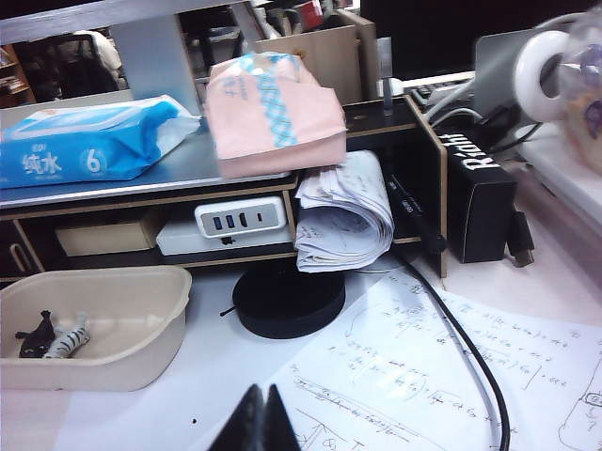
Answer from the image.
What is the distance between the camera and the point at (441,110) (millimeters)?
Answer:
The depth is 590 millimeters.
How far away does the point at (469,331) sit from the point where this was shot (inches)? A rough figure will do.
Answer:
Roughly 13 inches from the viewpoint.
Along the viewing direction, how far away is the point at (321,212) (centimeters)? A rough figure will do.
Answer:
Around 38 centimeters.
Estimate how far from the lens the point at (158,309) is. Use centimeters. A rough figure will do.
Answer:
Estimated at 38 centimeters.
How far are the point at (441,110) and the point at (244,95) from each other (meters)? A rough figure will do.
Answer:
The distance is about 0.34 meters.
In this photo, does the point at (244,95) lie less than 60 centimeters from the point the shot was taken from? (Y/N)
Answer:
Y
